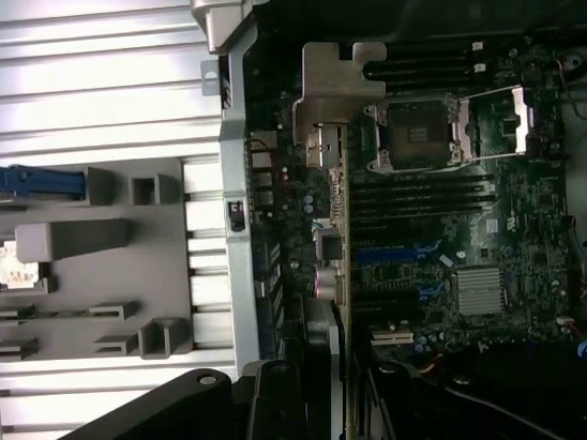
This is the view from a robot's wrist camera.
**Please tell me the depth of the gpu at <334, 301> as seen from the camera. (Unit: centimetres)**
15.4 centimetres

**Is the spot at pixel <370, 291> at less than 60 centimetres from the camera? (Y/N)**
Y

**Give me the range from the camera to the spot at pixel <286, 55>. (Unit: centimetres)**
41.6 centimetres

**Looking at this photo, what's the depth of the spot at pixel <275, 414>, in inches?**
3.4 inches

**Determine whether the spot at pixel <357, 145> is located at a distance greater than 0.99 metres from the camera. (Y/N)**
N

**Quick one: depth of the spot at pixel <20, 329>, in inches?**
18.0 inches

